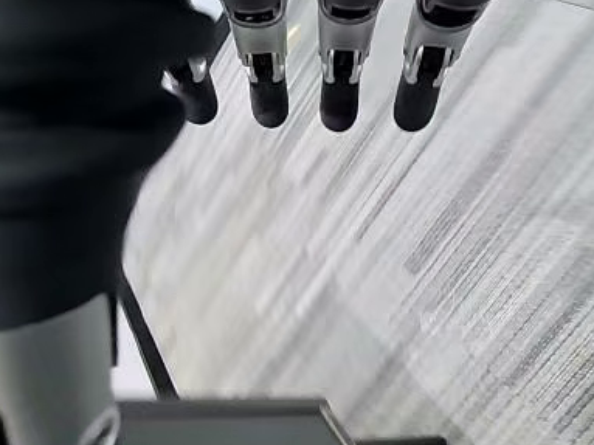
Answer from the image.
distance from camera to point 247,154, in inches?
42.1 in
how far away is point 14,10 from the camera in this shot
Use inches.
2.0 in
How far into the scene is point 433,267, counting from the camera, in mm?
713 mm
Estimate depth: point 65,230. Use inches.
2.6 in
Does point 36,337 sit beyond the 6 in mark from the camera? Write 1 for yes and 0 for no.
0
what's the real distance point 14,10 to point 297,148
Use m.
0.930 m
